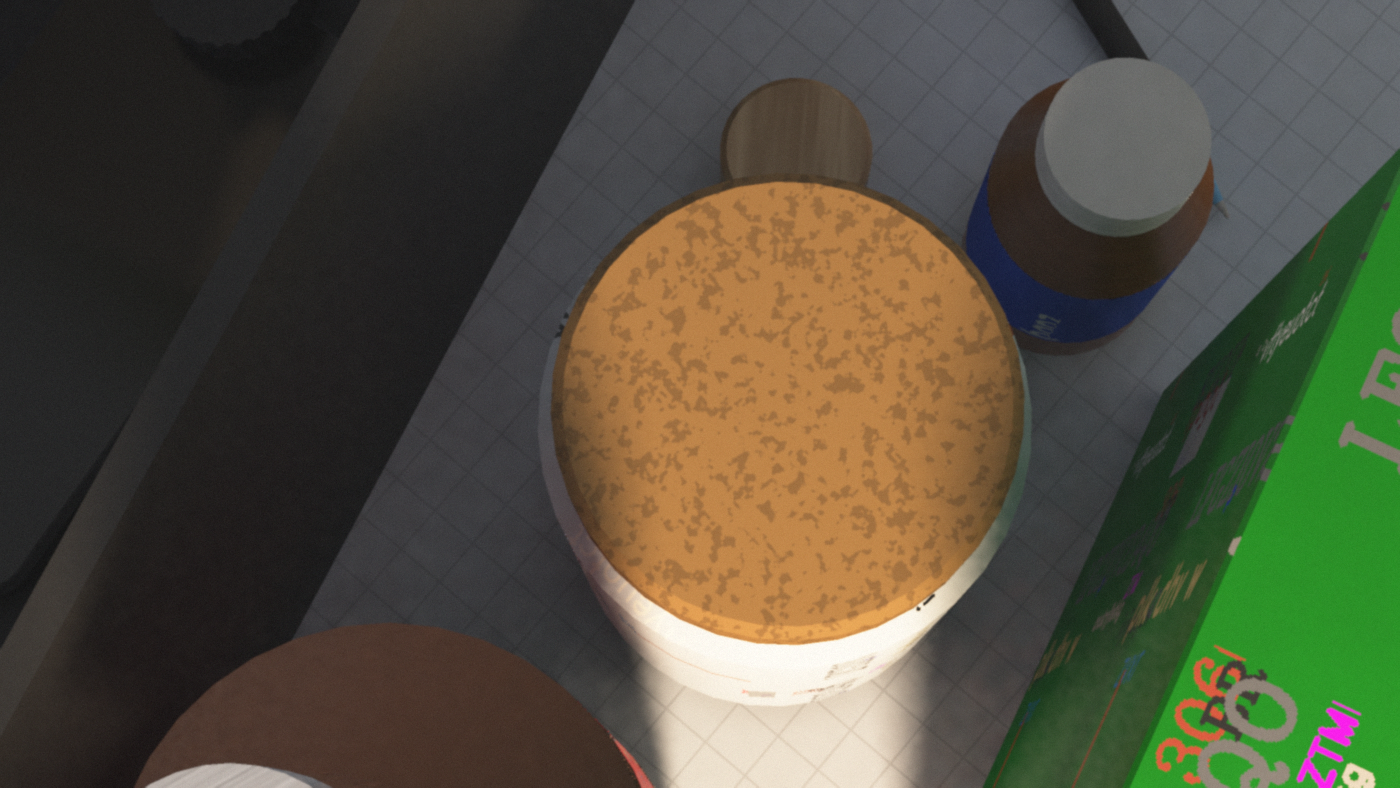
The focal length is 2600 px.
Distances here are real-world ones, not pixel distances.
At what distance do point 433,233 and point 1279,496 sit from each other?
7.80 inches

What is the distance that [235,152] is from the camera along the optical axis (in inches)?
21.84

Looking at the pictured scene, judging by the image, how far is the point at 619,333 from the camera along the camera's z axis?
415 mm

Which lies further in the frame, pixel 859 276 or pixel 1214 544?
pixel 859 276

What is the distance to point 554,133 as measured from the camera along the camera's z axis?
0.556 meters

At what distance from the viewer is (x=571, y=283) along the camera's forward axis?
561 mm

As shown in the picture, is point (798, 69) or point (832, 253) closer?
point (832, 253)

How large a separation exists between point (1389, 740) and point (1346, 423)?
0.138ft

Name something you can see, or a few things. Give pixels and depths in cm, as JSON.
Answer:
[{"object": "bottle", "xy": [1092, 203], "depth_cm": 46.2}]

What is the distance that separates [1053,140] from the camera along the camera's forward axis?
464 millimetres

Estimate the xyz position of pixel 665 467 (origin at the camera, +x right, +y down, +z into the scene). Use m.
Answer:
(-0.005, 0.012, 0.411)

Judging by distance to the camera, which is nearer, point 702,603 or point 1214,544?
point 1214,544

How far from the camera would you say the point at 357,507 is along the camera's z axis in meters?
0.547

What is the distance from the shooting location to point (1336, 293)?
0.356 metres

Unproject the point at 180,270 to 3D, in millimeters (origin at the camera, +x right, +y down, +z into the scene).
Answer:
(-110, -26, 550)

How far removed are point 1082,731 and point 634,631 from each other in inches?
3.66

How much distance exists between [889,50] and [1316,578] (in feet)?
0.822

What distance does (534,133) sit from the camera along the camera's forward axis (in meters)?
0.536
